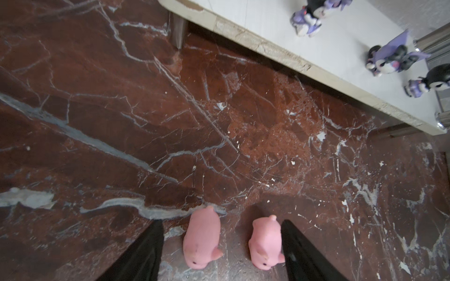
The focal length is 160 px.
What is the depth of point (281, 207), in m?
0.197
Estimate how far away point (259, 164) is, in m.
0.200
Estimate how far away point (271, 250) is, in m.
0.153
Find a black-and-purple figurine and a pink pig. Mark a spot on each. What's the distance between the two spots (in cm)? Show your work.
Black-and-purple figurine: at (305, 20), depth ~ 17.3 cm
Pink pig: at (200, 243), depth ~ 13.1 cm
Offset in the image plane ~ 22.9 cm
Depth offset = 17.3 - 13.1 = 4.2 cm
Total distance = sqrt(offset in the image plane**2 + depth offset**2) = sqrt(22.9**2 + 4.2**2) = 23.3 cm
